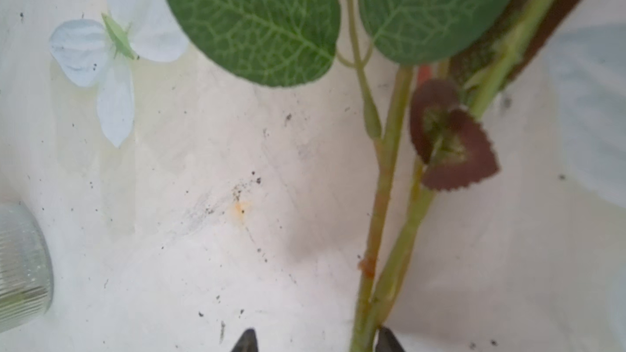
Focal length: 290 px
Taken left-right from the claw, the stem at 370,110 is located 17 millimeters to the right.
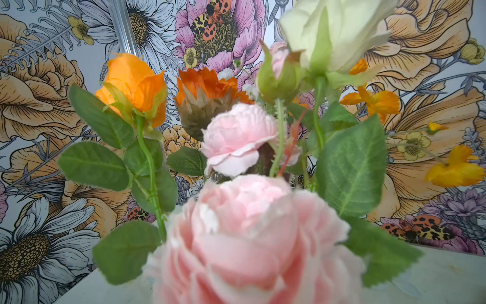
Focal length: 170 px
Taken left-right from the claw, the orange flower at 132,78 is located 99 millimeters to the left.
